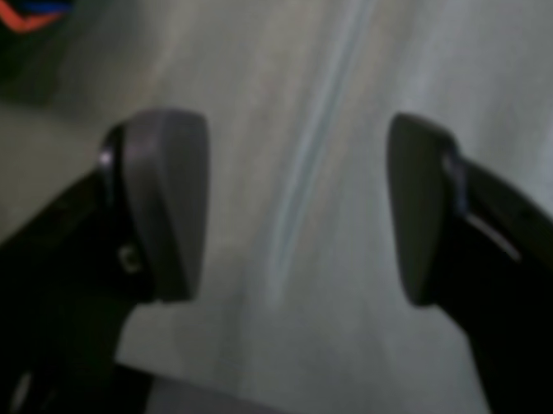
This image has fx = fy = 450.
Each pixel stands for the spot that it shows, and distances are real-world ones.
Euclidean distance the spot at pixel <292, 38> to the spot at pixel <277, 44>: 7 millimetres.
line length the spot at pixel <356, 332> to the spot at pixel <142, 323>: 92 millimetres.
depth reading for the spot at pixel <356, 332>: 200 millimetres.
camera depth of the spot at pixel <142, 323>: 197 millimetres.
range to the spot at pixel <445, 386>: 201 millimetres.
